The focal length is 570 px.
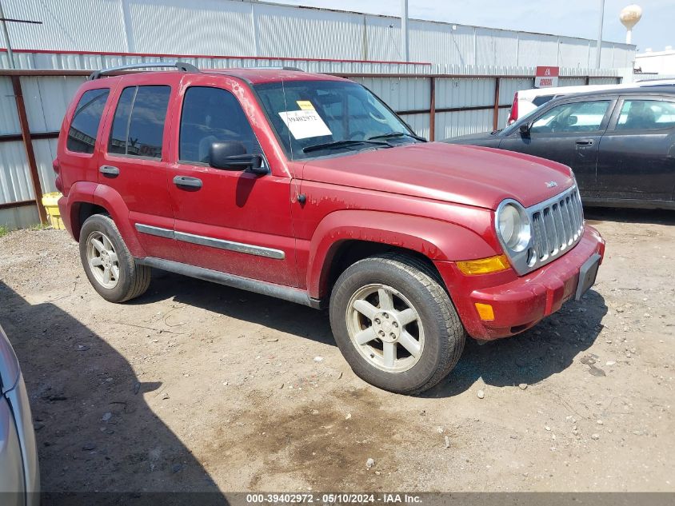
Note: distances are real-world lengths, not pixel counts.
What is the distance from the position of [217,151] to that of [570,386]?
2.64 metres

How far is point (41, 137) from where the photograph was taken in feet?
28.0

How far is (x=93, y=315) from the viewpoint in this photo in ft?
16.8

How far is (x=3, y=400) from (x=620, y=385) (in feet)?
10.9

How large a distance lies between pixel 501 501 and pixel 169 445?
69.8 inches

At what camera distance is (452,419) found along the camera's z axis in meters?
3.28

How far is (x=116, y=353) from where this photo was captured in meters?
4.33

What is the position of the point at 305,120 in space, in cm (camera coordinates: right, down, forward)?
(-22, -92, 397)

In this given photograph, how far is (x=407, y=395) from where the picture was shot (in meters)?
3.53

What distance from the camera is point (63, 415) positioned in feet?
11.6

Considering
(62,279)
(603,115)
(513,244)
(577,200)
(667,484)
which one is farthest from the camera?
(603,115)

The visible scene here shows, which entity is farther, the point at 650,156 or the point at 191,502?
the point at 650,156

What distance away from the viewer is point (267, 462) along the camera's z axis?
9.77ft

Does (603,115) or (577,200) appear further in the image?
(603,115)

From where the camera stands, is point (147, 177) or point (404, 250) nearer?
point (404, 250)

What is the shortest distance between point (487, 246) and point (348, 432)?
1.28 meters

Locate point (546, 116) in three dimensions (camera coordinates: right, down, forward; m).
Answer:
(2.83, -1.85, 7.76)

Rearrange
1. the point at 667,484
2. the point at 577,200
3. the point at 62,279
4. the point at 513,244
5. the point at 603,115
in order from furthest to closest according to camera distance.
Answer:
the point at 603,115
the point at 62,279
the point at 577,200
the point at 513,244
the point at 667,484

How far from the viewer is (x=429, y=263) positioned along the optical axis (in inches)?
132

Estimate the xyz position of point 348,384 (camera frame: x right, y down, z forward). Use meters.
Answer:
(0.07, 0.85, 3.71)

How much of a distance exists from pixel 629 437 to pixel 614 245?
12.9 feet

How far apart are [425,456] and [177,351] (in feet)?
7.12

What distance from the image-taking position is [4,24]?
10.4 metres
